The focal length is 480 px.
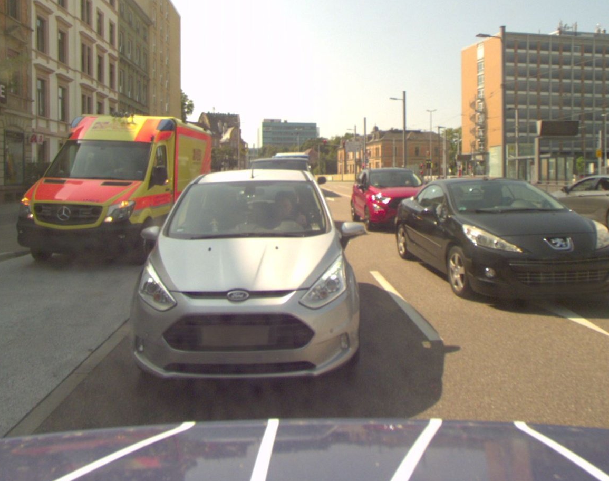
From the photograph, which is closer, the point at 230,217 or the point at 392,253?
the point at 230,217

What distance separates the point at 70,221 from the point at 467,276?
18.3 feet

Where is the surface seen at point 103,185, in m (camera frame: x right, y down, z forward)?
(-3.40, -0.92, 7.81)

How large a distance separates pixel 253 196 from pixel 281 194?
28 centimetres

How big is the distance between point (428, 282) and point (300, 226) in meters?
2.95

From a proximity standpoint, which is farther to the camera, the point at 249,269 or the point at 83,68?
the point at 83,68

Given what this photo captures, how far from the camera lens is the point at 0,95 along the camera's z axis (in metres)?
19.4

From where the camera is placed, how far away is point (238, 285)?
3375 mm

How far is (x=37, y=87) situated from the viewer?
2446cm

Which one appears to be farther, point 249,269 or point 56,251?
point 56,251

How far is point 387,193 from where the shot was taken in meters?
12.1

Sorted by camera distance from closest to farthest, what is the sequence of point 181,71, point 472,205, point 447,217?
point 447,217 < point 472,205 < point 181,71

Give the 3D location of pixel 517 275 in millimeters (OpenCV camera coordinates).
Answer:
(2158, 330, 5159)

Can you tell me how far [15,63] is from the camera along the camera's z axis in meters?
19.5

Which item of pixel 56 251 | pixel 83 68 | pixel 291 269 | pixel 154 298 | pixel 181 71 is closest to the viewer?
pixel 154 298

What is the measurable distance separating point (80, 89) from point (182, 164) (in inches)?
972

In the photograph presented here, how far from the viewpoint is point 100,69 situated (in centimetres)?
3383

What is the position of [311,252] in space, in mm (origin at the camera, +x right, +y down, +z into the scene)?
(37, 83, 3895)

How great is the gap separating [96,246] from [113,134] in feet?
8.70

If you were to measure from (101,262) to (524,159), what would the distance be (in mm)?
43562

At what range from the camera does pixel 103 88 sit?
3380 cm

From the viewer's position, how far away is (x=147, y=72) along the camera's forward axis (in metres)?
44.9

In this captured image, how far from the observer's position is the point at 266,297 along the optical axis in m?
3.24
